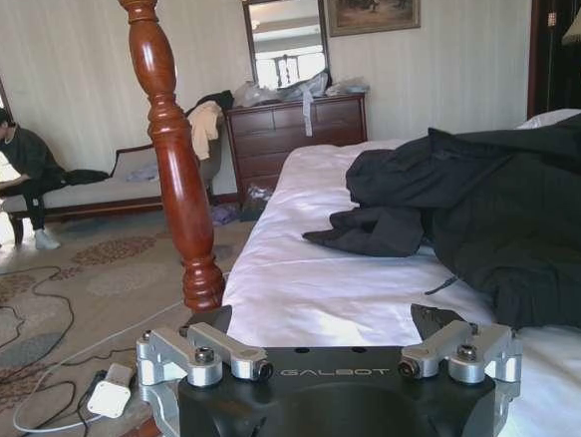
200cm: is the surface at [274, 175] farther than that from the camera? yes
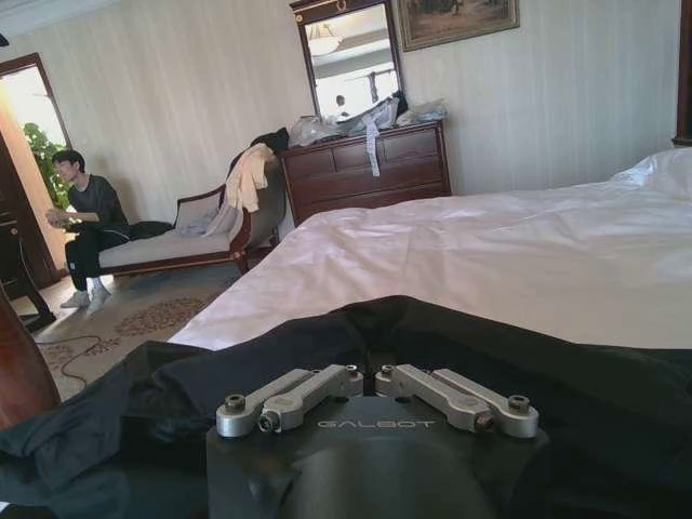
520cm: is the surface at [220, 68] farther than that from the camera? no
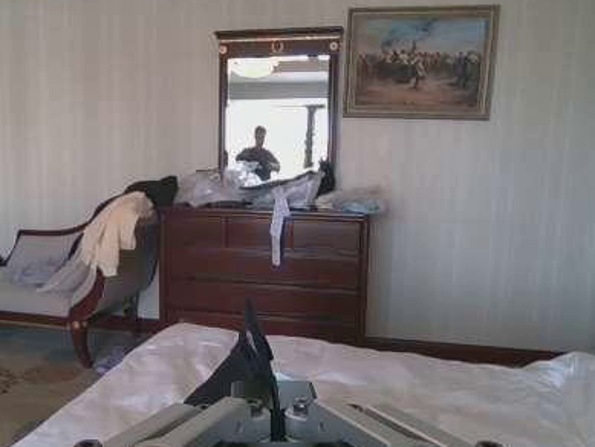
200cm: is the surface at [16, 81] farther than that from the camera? yes
